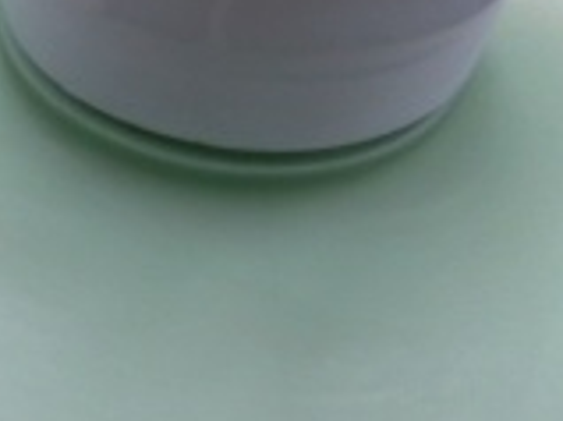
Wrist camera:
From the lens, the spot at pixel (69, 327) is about 5 cm away.
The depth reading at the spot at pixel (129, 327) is 5 cm.
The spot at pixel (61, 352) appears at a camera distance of 5 cm.
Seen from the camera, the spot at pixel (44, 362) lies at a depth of 5 cm.
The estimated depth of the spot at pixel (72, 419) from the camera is 5 cm.
